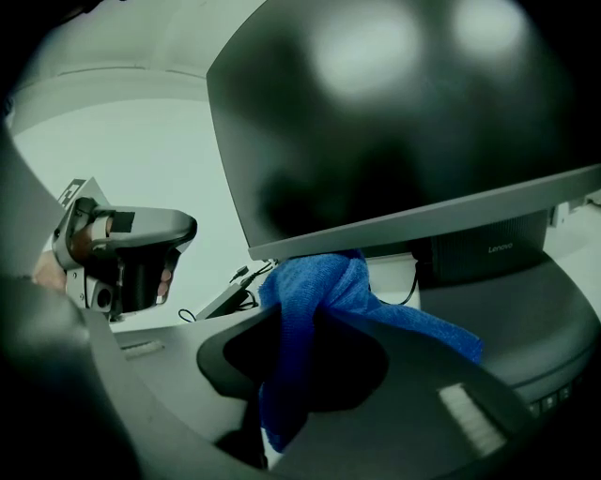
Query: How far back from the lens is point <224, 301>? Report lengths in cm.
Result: 27.7 cm or so.
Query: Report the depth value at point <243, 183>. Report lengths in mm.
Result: 140 mm, roughly.
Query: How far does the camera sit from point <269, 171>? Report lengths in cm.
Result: Approximately 11.9 cm.
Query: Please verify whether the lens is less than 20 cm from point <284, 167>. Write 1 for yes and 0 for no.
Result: 1
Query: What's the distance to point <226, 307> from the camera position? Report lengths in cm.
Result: 27.8 cm or so.
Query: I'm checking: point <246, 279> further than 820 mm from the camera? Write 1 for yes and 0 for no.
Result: 0
